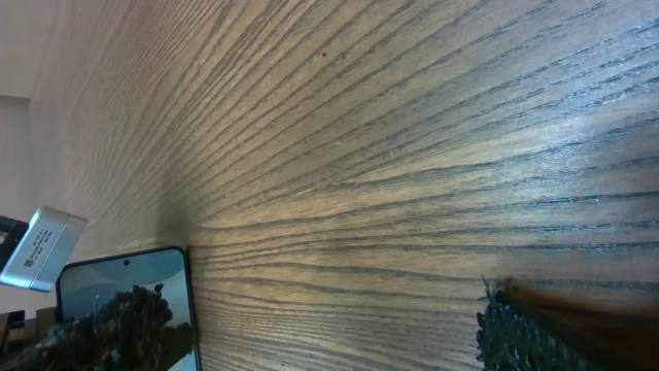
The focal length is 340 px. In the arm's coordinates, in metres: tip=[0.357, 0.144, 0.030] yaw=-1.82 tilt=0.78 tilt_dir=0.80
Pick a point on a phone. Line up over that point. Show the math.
Phone: pixel (93, 279)
Where the gripper would land: (397, 272)
Error right in the image ≈ -0.192 m
Error up in the image ≈ -0.035 m
Image right, in the arm's axes = (cos(yaw), sin(yaw)) = (cos(-1.82), sin(-1.82)) = (-0.247, -0.969)
Image up, in the arm's axes = (-sin(yaw), cos(yaw)) = (0.969, -0.247)
Move = error right × image right + error up × image up = -0.192 × (-0.247, -0.969) + (-0.035) × (0.969, -0.247) = (0.014, 0.195) m
Target = tip + move = (0.357, 0.144) + (0.014, 0.195) = (0.371, 0.339) m
Length of the move = √(0.014² + 0.195²) = 0.196 m
Lined up before moving (within 0.02 m)? 0.196 ≥ 0.02, so no
